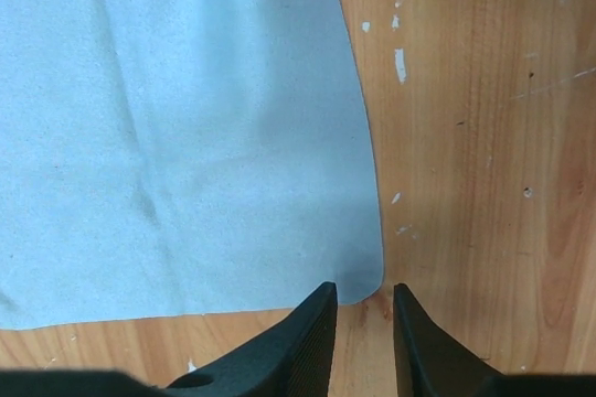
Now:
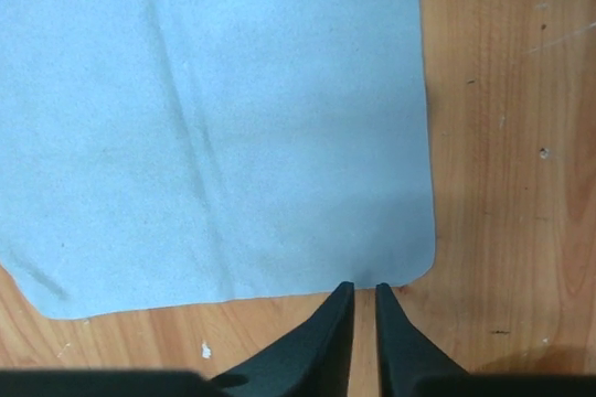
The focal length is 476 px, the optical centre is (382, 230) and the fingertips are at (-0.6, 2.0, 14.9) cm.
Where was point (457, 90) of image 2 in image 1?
[446, 131]
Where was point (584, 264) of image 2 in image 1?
[563, 297]
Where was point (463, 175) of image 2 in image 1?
[449, 210]
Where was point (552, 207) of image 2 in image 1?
[534, 243]
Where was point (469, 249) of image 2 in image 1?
[453, 280]
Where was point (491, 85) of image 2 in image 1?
[479, 127]
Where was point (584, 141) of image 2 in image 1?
[566, 182]
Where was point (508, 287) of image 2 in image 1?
[489, 316]
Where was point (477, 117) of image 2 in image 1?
[465, 156]
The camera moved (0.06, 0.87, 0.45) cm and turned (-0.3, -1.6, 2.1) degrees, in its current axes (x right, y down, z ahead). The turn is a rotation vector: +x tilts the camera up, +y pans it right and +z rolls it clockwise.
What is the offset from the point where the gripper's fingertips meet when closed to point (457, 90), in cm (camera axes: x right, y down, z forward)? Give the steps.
Match in image 1: (446, 131)
Lens distortion: small
Without the rotation = (446, 131) rotated by (0.3, 1.6, -2.1) degrees = (456, 125)
Parallax in y = 125 − 90 = 35 px
Pixels from centre = 125 − 230 = -105 px
Depth = (focal length × move down − pixels from centre × move ahead) / parallax = (476 × 0.87 − (-105) × 0.45) / 35 = (414.12 − (-47.25)) / 35 = 461.37 / 35 = 13.2 cm
Right of the camera = (x − centre x) × depth / focal length = (457 − 382) × 13.2 / 476 = 2.1 cm
Down from the camera = (y − centre y) × depth / focal length = (90 − 230) × 13.2 / 476 = -3.9 cm
Offset = (right, down, depth) − fingertips = (2.1, -3.9, 13.2) − (-0.6, 2.0, 14.9) = (2.7, -5.9, -1.7) cm
Between the fingers? no
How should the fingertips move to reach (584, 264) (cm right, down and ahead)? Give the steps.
Match in image 1: (563, 297)
Lens distortion: small
Without the rotation = (563, 297) rotated by (0.3, 1.6, -2.1) degrees = (581, 288)
Parallax in y = 288 − 264 = 24 px
Pixels from centre = 288 − 230 = 58 px
Depth = (focal length × move down − pixels from centre × move ahead) / parallax = (476 × 0.87 − 58 × 0.45) / 24 = (414.12 − 26.1) / 24 = 388.02 / 24 = 16.2 cm
Right of the camera = (x − centre x) × depth / focal length = (584 − 382) × 16.2 / 476 = 6.9 cm
Down from the camera = (y − centre y) × depth / focal length = (264 − 230) × 16.2 / 476 = 1.2 cm
Offset = (right, down, depth) − fingertips = (6.9, 1.2, 16.2) − (-0.6, 2.0, 14.9) = (7.5, -0.8, 1.3) cm
Between the fingers? no
